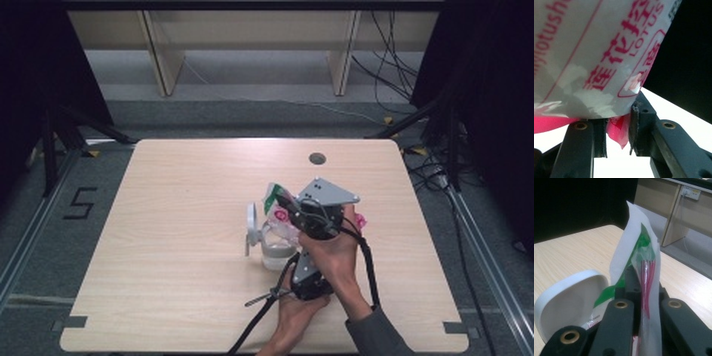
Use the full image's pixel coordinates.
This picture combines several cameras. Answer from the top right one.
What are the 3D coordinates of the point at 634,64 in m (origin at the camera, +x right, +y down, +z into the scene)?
(0.004, -0.009, 0.063)

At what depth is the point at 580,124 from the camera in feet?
0.236

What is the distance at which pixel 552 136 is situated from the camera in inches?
6.39

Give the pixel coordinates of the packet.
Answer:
(555, 56)

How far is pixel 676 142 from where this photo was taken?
64 millimetres

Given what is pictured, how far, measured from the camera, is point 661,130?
0.070m

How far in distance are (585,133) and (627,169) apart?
4.49 inches

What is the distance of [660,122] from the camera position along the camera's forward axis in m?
0.077

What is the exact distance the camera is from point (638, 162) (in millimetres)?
172

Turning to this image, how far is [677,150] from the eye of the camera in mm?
59

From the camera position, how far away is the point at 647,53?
64mm

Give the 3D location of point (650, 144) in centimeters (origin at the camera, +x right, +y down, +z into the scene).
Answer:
(1.3, 2.7, 8.1)
